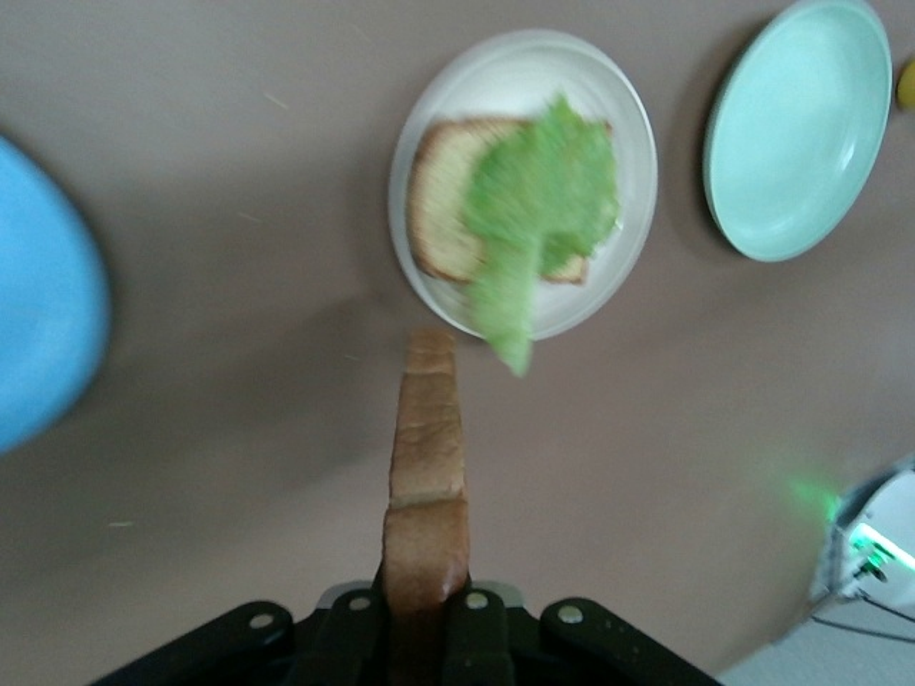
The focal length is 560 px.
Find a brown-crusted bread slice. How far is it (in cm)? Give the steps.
Location: (446, 249)
Edge pixels: (427, 272), (478, 119)
Span in the image = sqrt((478 - 427)**2 + (272 - 119)**2) = 161 px
True span ~ 10.1 cm
Depth = focal length * true span / span in the image = 560 * 10.1 / 161 = 35.1 cm
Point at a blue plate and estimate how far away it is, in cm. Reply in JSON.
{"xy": [802, 107], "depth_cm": 46.0}
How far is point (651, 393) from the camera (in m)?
0.532
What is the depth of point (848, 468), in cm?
76.0
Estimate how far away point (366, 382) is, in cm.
40.0
